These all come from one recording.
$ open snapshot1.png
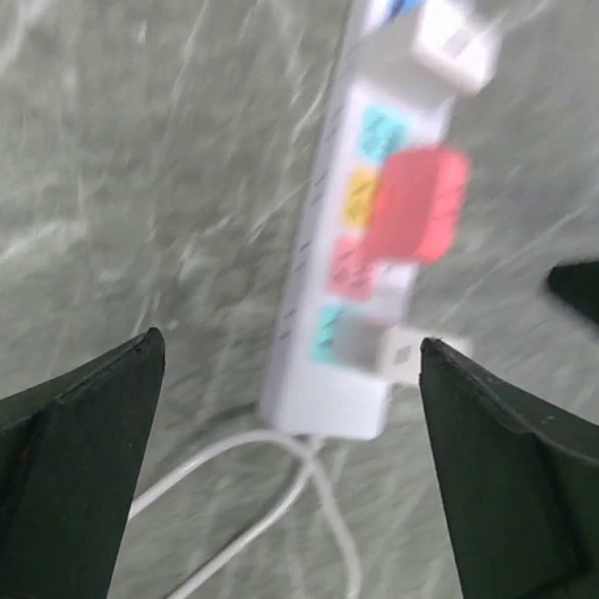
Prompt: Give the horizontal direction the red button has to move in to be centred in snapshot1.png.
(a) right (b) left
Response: (b) left

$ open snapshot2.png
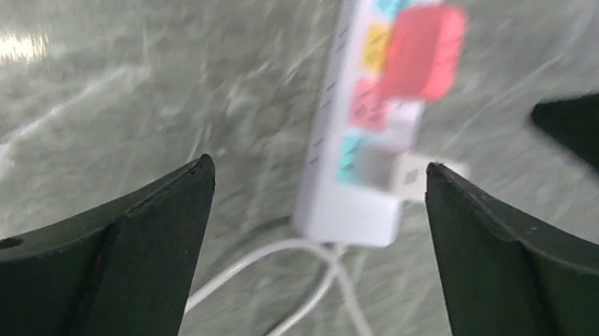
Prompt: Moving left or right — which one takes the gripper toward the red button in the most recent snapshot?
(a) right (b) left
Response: (a) right

